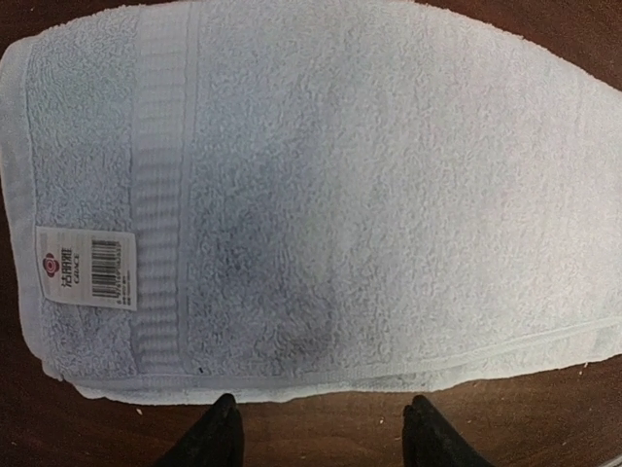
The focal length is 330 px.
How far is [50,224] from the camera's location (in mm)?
102

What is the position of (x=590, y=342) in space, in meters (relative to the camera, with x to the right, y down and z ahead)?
(0.174, 0.064, 0.153)

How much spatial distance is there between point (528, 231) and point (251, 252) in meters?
0.126

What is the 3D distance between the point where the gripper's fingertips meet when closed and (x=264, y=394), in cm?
4.2

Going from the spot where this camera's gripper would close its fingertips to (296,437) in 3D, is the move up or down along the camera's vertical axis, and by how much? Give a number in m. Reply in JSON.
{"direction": "down", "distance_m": 0.037}

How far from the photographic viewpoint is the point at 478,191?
128 mm

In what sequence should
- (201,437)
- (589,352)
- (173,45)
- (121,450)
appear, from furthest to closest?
(589,352) > (121,450) > (173,45) > (201,437)

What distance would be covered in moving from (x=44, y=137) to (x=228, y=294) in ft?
0.331

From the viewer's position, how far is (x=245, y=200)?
0.376 ft

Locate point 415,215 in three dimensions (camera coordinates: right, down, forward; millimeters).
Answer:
(38, -11, 125)

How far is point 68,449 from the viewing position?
11.9 cm

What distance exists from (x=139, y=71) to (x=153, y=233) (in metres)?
0.063

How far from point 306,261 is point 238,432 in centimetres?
6.6

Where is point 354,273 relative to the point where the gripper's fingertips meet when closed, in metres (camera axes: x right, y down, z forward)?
(0.012, -0.041, 0.030)

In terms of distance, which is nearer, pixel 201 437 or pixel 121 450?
pixel 201 437

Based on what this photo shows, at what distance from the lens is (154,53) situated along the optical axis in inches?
3.84

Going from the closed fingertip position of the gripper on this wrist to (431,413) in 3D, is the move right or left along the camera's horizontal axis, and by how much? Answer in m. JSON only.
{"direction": "right", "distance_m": 0.030}

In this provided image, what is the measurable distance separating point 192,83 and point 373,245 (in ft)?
0.302

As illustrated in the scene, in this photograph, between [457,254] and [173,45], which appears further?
[457,254]

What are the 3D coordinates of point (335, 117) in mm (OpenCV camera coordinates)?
(6, -47, 116)

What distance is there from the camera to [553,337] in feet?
0.475

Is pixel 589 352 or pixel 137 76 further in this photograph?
pixel 589 352

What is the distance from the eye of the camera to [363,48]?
0.115 m

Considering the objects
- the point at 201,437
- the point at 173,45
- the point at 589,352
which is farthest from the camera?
the point at 589,352

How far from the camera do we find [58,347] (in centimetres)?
10.6

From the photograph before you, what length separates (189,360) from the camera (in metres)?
0.118

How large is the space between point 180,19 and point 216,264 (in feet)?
0.311
